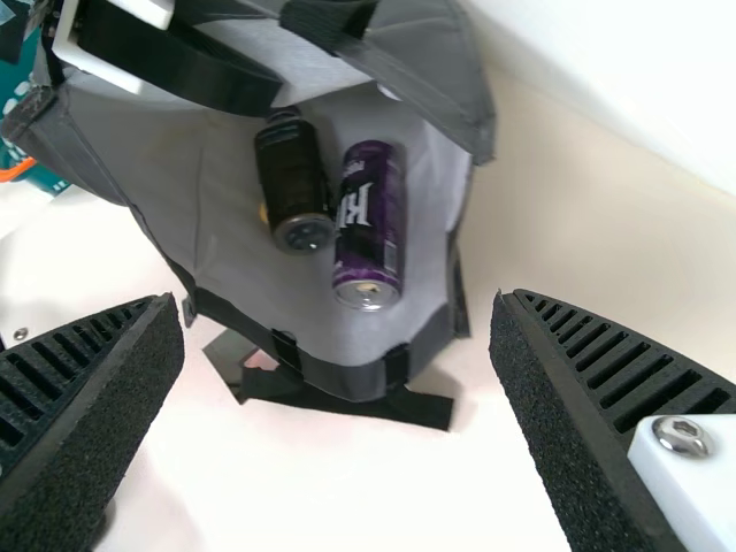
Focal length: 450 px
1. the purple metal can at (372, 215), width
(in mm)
60
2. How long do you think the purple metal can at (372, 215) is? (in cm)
15.6
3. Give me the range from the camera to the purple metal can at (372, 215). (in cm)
37.9
